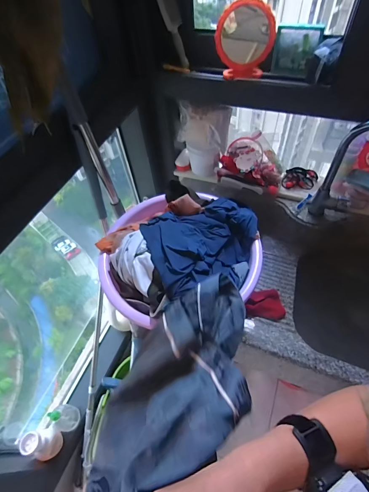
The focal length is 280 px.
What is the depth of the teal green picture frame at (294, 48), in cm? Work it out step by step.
Endpoints: (298, 24), (298, 77)
Real span ~ 13.9 cm
Span in the image = 77 - 24 = 53 px
Depth = focal length * real span / span in the image = 280 * 13.9 / 53 = 73.4 cm
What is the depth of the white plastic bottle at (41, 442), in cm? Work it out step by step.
Endpoints: (18, 443), (63, 443)
Real span ~ 15.2 cm
Span in the image = 63 - 18 = 45 px
Depth = focal length * real span / span in the image = 280 * 15.2 / 45 = 94.6 cm
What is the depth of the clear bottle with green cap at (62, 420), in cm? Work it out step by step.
Endpoints: (47, 416), (81, 416)
Real span ~ 12.4 cm
Span in the image = 81 - 47 = 34 px
Depth = focal length * real span / span in the image = 280 * 12.4 / 34 = 102.1 cm
